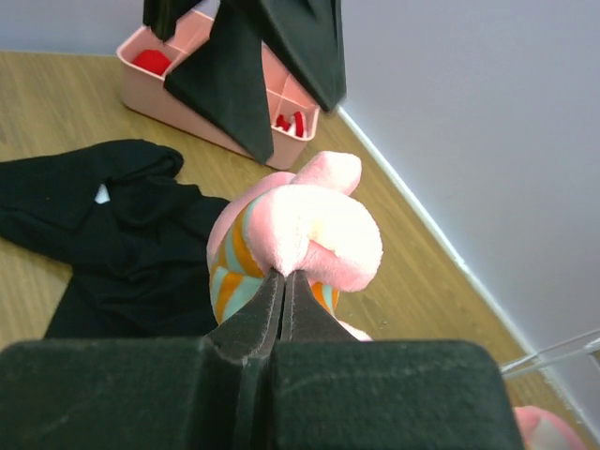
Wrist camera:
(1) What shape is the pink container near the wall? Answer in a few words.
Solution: rectangular, with rounded corners
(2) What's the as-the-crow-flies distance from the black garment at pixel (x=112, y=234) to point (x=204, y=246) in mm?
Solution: 113 millimetres.
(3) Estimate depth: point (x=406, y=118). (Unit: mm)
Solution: 730 millimetres.
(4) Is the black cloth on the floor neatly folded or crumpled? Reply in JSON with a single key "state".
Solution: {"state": "crumpled"}
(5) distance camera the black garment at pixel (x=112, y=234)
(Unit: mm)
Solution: 392 millimetres.
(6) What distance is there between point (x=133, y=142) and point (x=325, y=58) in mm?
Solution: 384 millimetres.
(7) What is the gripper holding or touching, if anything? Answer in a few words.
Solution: a pink plush toy
